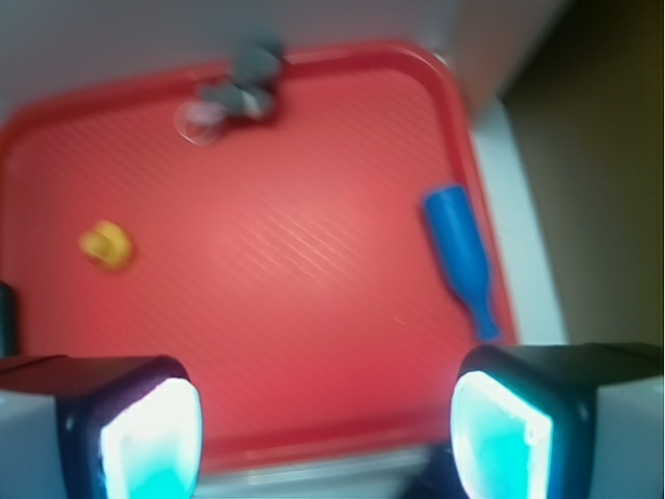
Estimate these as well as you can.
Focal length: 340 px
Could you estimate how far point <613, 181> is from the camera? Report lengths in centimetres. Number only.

20.4

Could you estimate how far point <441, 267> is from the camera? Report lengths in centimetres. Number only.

27.1

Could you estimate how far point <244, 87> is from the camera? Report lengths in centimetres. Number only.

26.6

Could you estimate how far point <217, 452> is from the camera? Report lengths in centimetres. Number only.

24.7

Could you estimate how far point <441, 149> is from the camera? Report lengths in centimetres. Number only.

28.7

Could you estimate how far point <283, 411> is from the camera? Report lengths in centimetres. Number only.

25.8

